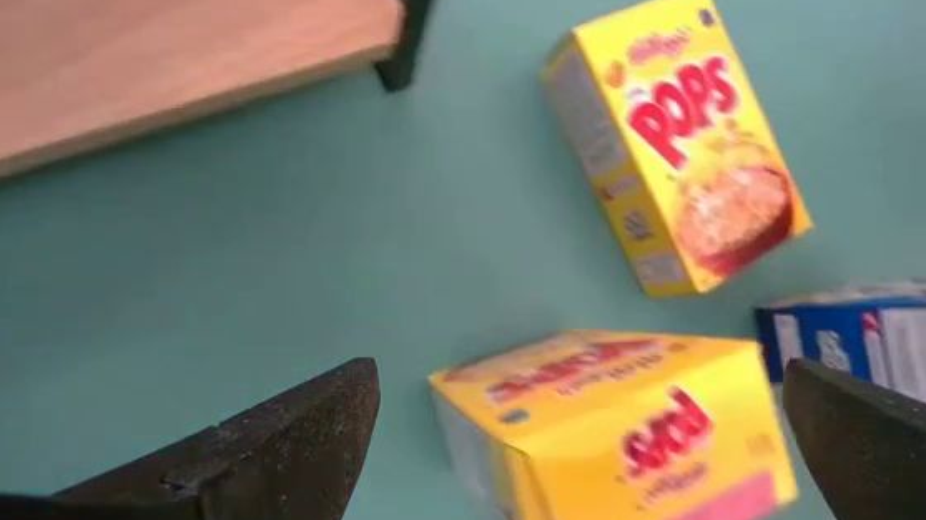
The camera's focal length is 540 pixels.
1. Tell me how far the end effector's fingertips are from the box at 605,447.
0.8 inches
